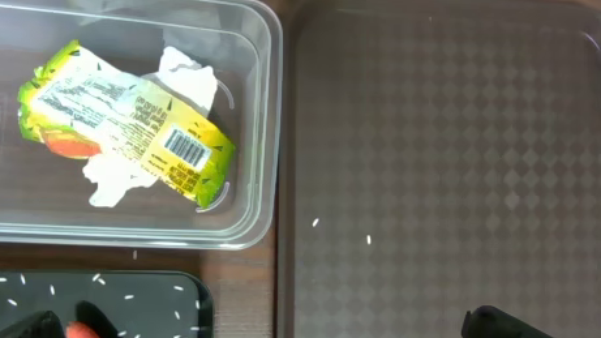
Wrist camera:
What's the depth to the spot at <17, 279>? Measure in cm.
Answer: 27.2 cm
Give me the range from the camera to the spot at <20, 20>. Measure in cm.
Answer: 24.5 cm
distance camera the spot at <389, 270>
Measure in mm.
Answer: 332 mm
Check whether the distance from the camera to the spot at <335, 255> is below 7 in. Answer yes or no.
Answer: no
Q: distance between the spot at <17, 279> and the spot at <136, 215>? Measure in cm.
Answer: 9.0 cm
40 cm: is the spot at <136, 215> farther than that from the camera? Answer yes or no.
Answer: no
